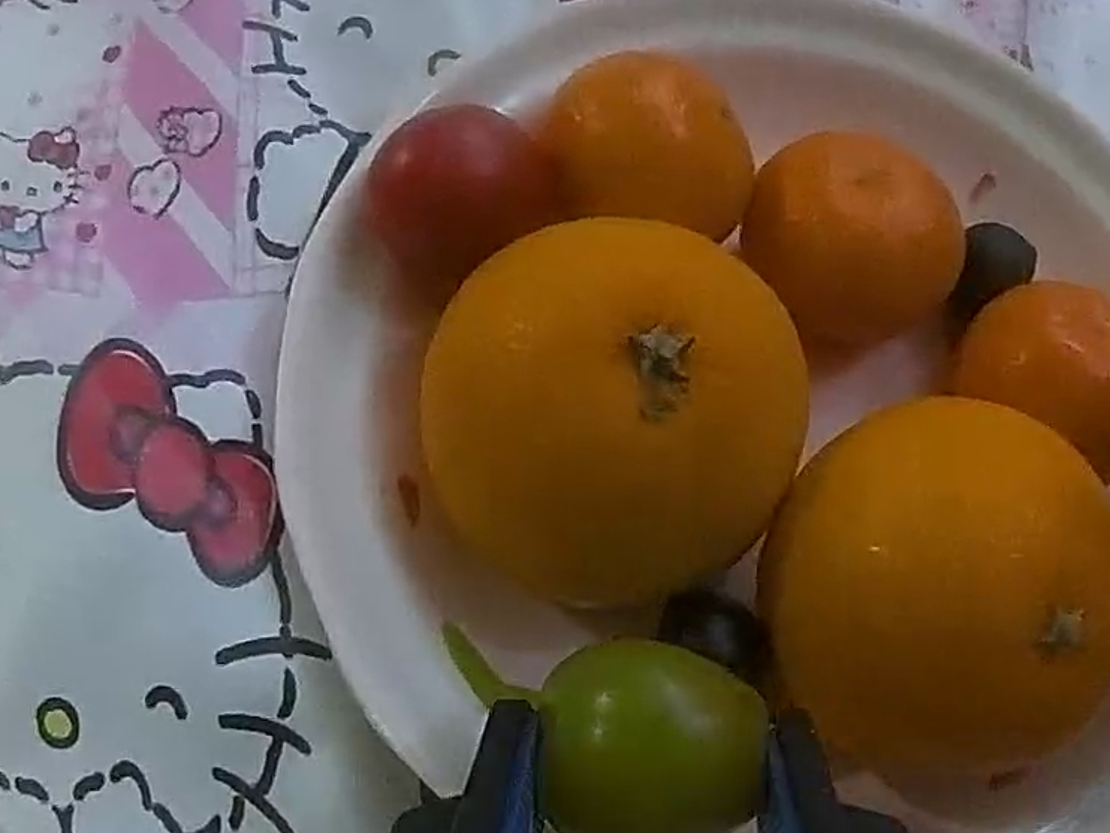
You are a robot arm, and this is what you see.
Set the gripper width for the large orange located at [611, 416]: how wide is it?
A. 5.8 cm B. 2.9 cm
A. 5.8 cm
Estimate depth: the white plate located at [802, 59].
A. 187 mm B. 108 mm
A. 187 mm
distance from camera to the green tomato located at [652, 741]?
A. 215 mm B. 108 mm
B. 108 mm
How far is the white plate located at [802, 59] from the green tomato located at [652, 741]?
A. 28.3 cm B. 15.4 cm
B. 15.4 cm
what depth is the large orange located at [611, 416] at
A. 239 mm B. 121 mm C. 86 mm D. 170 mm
B. 121 mm
